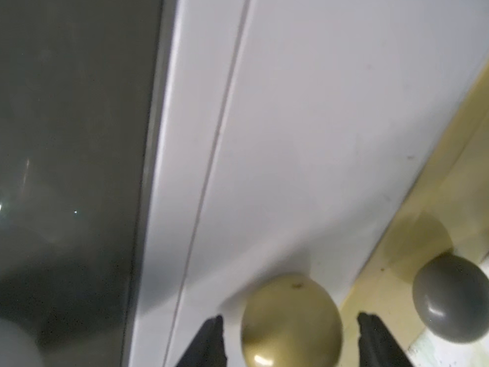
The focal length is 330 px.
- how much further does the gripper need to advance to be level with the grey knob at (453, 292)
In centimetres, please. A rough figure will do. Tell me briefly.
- Roughly 2 cm.
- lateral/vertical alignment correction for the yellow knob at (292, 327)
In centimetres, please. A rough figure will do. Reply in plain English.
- Needs 0 cm to the right and 1 cm up to point at the yellow knob at (292, 327).
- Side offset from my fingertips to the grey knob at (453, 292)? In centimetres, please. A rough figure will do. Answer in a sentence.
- It's 6 cm to the right.
